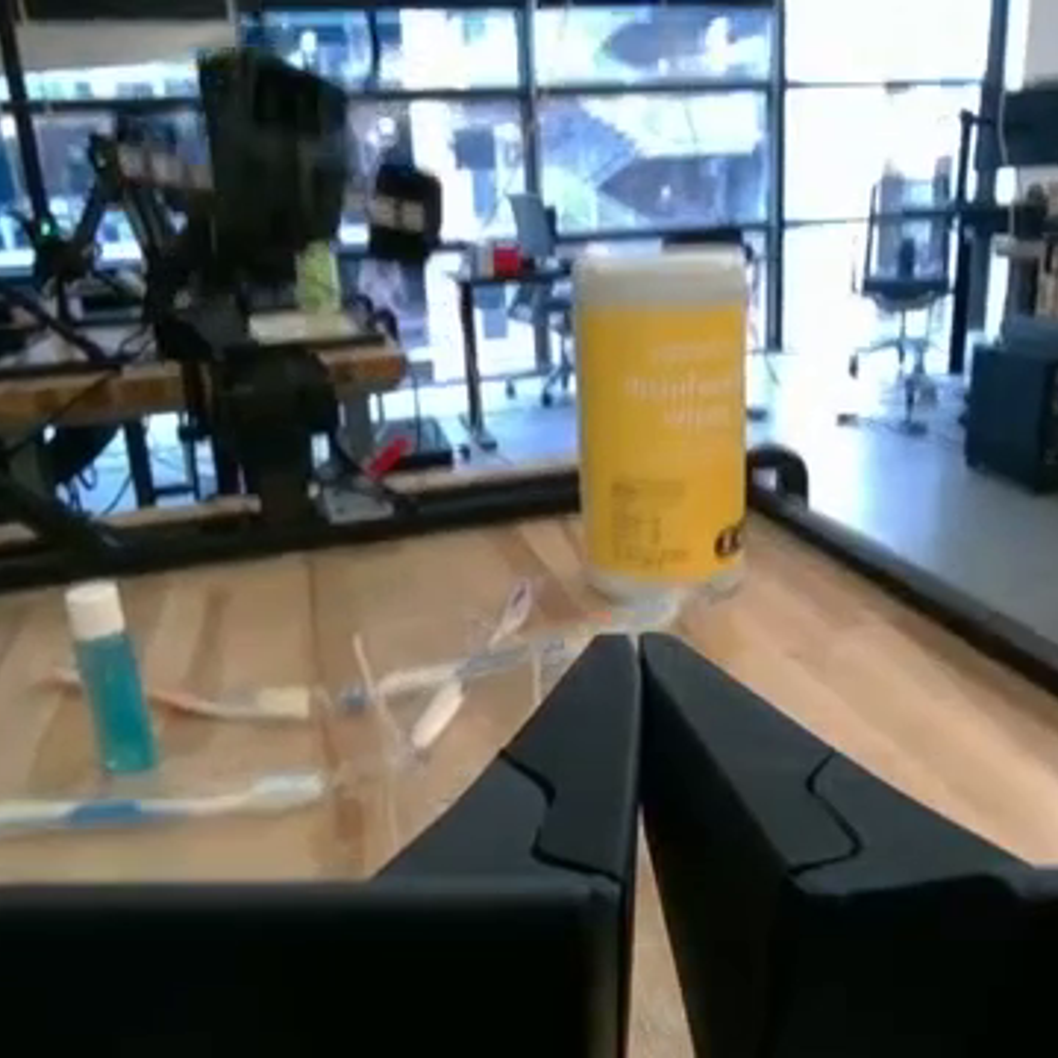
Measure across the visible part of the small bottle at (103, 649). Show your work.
Real size ≈ 9.3 cm
Edge pixels: (87, 583), (134, 771)
Size in the image = sqrt((134 - 87)^2 + (771 - 583)^2) = 194 px
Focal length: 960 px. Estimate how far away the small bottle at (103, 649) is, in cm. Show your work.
Depth = focal length * real size / size in the image = 960 * 9.3 / 194 = 46.0 cm
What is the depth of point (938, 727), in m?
0.455
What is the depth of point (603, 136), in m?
4.657
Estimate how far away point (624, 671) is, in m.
0.094
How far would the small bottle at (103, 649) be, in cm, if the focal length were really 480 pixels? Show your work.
Depth = focal length * real size / size in the image = 480 * 9.3 / 194 = 23.0 cm
